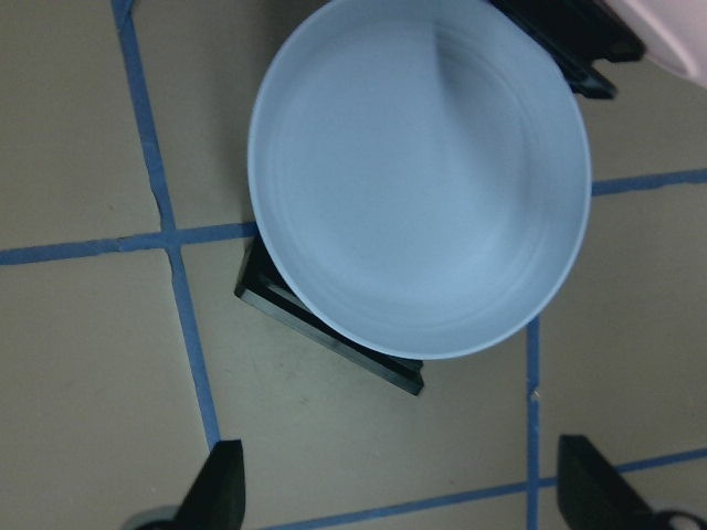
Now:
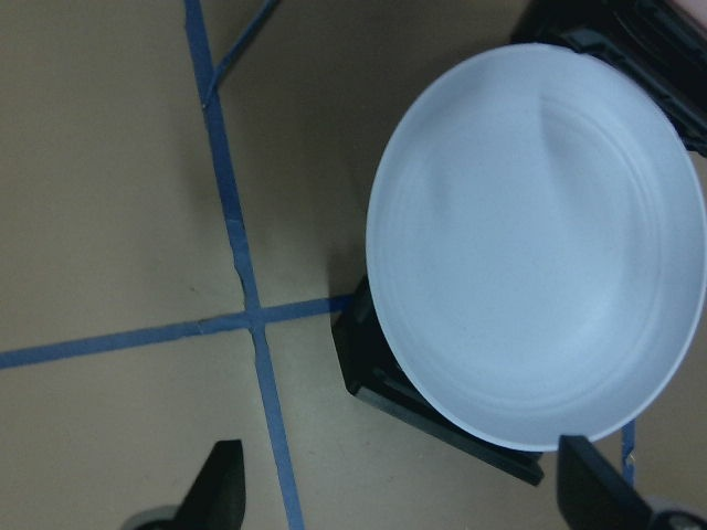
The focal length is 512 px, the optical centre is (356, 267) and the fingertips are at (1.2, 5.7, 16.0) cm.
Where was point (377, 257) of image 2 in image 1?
[263, 173]
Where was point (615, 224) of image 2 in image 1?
[508, 161]
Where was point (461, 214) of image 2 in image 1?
[354, 142]
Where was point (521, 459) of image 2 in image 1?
[406, 373]
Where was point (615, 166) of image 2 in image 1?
[509, 105]
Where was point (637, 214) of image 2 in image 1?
[529, 153]
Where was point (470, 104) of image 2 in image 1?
[361, 34]
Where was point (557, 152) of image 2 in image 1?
[452, 88]
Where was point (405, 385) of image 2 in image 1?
[294, 296]
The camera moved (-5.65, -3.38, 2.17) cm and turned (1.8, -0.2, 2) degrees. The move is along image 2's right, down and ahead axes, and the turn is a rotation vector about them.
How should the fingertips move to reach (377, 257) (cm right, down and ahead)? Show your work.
Match in image 1: (263, 173)
Lens distortion: small
With the camera's turn undone = (263, 173) rotated by (-1.8, 0.2, -2) degrees = (262, 193)
Parallax in x = 262 - 377 = -115 px
Pixels from centre = 262 - 356 = -94 px
Depth = (focal length * move right - pixels from centre * move ahead) / parallax = (512 * (-5.65) - (-94) * 2.17) / (-115) = (-2892.8 - (-203.98)) / (-115) = -2688.82 / (-115) = 23.4 cm
Right of the camera = (x - centre x) * depth / focal length = (377 - 356) * 23.4 / 512 = 1.0 cm
Down from the camera = (y - centre y) * depth / focal length = (257 - 267) * 23.4 / 512 = -0.5 cm
Offset = (right, down, depth) - fingertips = (1.0, -0.5, 23.4) - (1.2, 5.7, 16.0) = (-0.2, -6.2, 7.4) cm
Between the fingers? no
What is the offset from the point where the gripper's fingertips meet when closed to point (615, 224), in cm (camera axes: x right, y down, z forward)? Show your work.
Match in image 1: (508, 161)
Lens distortion: small
With the camera's turn undone = (508, 161) rotated by (-1.8, 0.2, -2) degrees = (506, 172)
Parallax in x = 506 - 615 = -109 px
Pixels from centre = 506 - 356 = 150 px
Depth = (focal length * move right - pixels from centre * move ahead) / parallax = (512 * (-5.65) - 150 * 2.17) / (-109) = (-2892.8 - 325.5) / (-109) = -3218.3 / (-109) = 29.5 cm
Right of the camera = (x - centre x) * depth / focal length = (615 - 356) * 29.5 / 512 = 14.9 cm
Down from the camera = (y - centre y) * depth / focal length = (224 - 267) * 29.5 / 512 = -2.5 cm
Offset = (right, down, depth) - fingertips = (14.9, -2.5, 29.5) - (1.2, 5.7, 16.0) = (13.7, -8.2, 13.5) cm
Between the fingers? no
